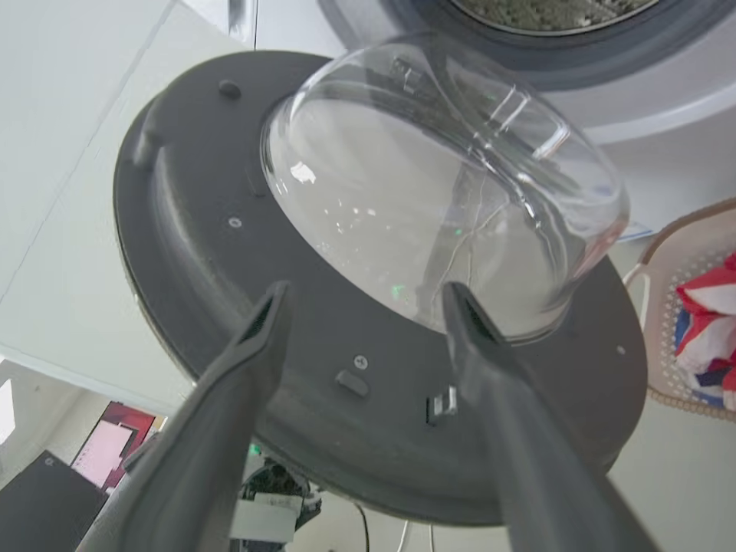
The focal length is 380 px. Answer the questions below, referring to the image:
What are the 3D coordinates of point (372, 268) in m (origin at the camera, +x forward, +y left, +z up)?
(0.223, -0.002, 0.005)

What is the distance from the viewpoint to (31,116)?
3.064 ft

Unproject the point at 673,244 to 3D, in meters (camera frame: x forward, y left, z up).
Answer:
(0.486, -0.393, 0.041)

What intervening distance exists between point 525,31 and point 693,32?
0.176 meters

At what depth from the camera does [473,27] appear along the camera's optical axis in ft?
1.514

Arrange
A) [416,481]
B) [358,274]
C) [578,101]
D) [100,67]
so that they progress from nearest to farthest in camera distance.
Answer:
[416,481]
[358,274]
[578,101]
[100,67]

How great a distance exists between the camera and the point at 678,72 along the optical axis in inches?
14.94

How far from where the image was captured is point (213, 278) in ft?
0.618

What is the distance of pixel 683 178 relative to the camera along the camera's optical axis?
0.491 metres

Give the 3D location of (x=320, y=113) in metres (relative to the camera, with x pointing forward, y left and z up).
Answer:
(0.251, 0.032, 0.108)

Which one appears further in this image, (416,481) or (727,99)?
(727,99)

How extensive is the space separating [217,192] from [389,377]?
142mm

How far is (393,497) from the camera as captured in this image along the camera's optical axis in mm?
173

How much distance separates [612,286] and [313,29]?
443 mm

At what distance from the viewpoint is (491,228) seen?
0.244m

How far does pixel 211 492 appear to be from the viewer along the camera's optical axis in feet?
0.211

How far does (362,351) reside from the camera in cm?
19.7

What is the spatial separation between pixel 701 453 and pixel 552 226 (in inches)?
18.46

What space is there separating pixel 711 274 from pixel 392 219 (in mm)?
444

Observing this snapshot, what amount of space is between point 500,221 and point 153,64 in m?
1.168

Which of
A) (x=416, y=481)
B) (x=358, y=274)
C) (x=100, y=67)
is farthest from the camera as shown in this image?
(x=100, y=67)

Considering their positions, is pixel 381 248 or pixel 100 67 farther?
pixel 100 67

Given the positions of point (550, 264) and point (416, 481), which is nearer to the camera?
point (416, 481)
